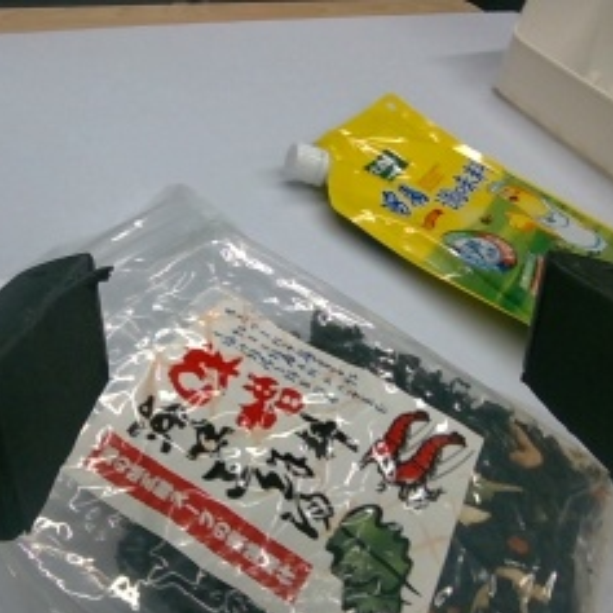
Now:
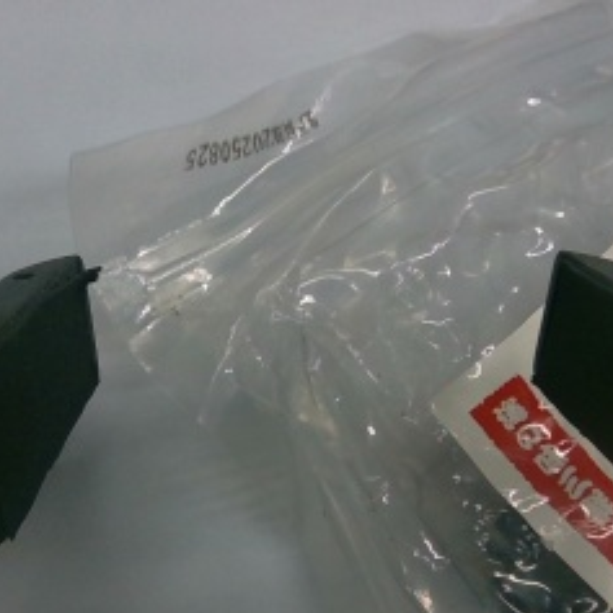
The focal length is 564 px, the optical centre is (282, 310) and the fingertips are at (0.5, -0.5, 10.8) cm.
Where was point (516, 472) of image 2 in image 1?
[105, 481]
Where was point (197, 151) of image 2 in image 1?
out of view
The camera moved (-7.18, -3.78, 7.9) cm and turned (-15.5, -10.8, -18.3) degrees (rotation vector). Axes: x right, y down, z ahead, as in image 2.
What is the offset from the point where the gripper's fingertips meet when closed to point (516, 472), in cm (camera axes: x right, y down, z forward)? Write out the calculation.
Match in image 1: (105, 481)
Lens distortion: small
With the camera's turn undone = (105, 481) rotated by (15.5, 10.8, 18.3) degrees = (201, 279)
Shift in x = 201 - 516 = -315 px
Pixels from centre = 201 - 282 = -81 px
Depth = (focal length · move right - pixels from centre · move ahead) / shift = (564 · (-7.18) - (-81) · 7.9) / (-315) = (-4049.52 - (-639.9)) / (-315) = -3409.62 / (-315) = 10.8 cm
Right of the camera = (x - centre x) · depth / focal length = (516 - 282) · 10.8 / 564 = 4.5 cm
Down from the camera = (y - centre y) · depth / focal length = (472 - 310) · 10.8 / 564 = 3.1 cm
Offset = (right, down, depth) - fingertips = (4.5, 3.1, 10.8) - (0.5, -0.5, 10.8) = (4.0, 3.6, 0.0) cm
Would closing now pinch that exact spot? no
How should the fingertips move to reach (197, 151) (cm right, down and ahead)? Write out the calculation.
Match in image 1: out of view, so can't triangulate
Estimated depth ≈ 13.3 cm
Right of the camera = (x - centre x) · depth / focal length = (197 - 282) · 13.3 / 564 = -2.0 cm
Down from the camera = (y - centre y) · depth / focal length = (151 - 310) · 13.3 / 564 = -3.7 cm
Offset = (right, down, depth) - fingertips = (-2.0, -3.7, 13.3) - (0.5, -0.5, 10.8) = (-2.5, -3.2, 2.5) cm
Would closing now pinch that exact spot? no
